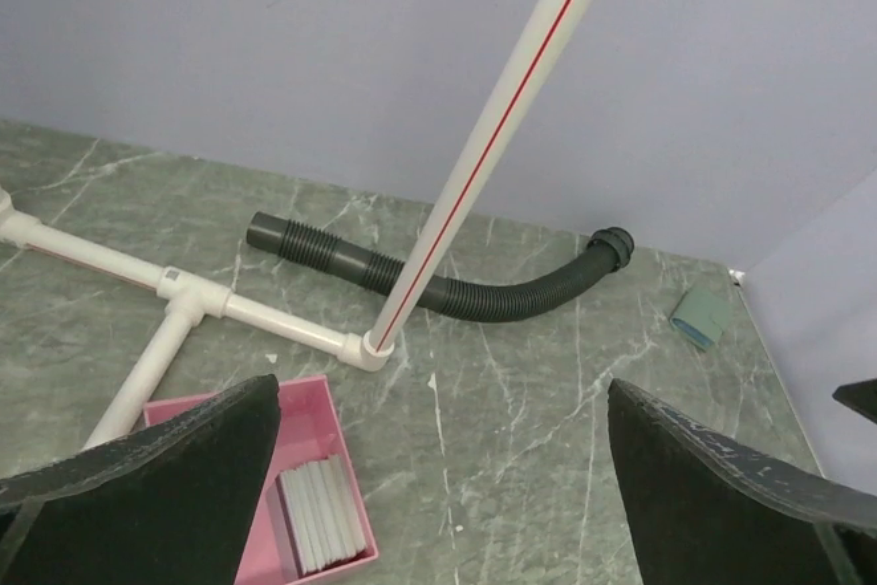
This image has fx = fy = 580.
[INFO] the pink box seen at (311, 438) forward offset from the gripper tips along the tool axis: 18.3 cm
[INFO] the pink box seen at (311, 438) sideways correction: 14.5 cm left
